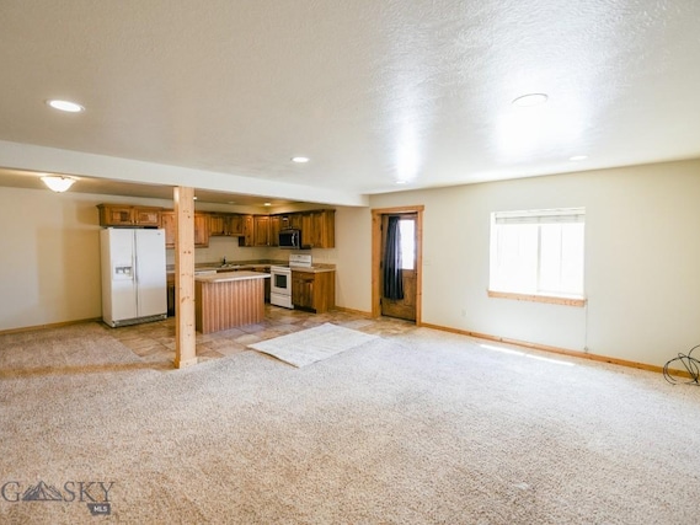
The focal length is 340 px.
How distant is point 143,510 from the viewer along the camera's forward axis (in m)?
1.96

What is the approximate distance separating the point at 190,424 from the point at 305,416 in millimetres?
964

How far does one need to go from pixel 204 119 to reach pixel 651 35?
258 cm

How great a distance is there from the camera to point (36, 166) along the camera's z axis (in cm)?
317

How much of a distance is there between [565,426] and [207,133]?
3851 millimetres

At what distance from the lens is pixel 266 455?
2.47 m

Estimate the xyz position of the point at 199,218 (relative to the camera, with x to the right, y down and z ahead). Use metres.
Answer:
(-3.38, -1.00, 7.76)

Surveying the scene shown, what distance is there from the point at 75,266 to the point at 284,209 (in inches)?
170

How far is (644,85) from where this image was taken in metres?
1.85

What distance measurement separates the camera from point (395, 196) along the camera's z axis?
632cm

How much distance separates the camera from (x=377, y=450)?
251 centimetres

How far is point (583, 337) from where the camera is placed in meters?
4.36

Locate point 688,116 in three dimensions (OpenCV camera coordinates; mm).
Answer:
(2382, -1031, 2316)

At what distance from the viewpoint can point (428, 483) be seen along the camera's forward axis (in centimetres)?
215

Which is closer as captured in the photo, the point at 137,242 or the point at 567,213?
the point at 567,213

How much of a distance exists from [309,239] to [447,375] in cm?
479

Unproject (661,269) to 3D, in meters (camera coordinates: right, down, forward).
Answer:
(3.59, 0.08, 3.80)

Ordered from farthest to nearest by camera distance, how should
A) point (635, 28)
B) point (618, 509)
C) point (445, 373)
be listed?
point (445, 373)
point (618, 509)
point (635, 28)

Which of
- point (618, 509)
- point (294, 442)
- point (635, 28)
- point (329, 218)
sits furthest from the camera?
point (329, 218)

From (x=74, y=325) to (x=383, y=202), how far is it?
6.10 metres

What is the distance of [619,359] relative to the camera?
4.12 metres

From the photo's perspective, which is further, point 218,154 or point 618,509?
point 218,154

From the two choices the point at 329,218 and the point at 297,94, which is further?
the point at 329,218
